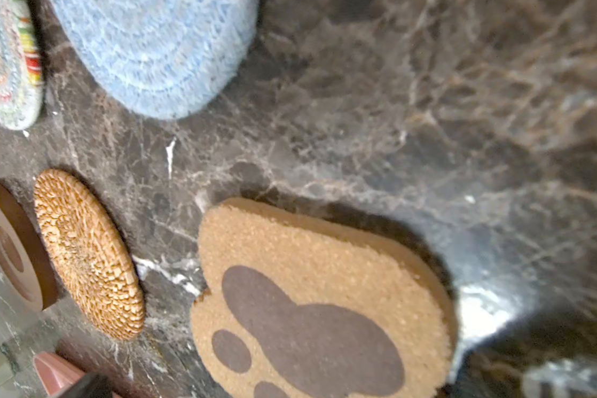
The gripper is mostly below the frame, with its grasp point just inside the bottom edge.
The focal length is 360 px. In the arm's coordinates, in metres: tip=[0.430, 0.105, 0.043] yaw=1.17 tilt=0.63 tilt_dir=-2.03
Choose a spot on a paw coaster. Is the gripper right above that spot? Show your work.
Paw coaster: pixel (324, 314)
Where the gripper would land: (322, 334)
Error right in the picture: about 0.000 m
Error up in the picture: about 0.008 m
Picture right, in the arm's axes = (cos(yaw), sin(yaw)) = (cos(1.17), sin(1.17)) = (0.390, 0.921)
Picture up, in the arm's axes = (-sin(yaw), cos(yaw)) = (-0.921, 0.390)
Move = error right * picture right + error up * picture up = 0.000 * (0.390, 0.921) + 0.008 * (-0.921, 0.390) = (-0.007, 0.003) m
Goal = tip + move = (0.430, 0.105) + (-0.007, 0.003) = (0.423, 0.108) m
Distance to move = sqrt((-0.007)^2 + 0.003^2) = 0.008 m
Lined up (within 0.02 m)? 0.008 < 0.02, so yes
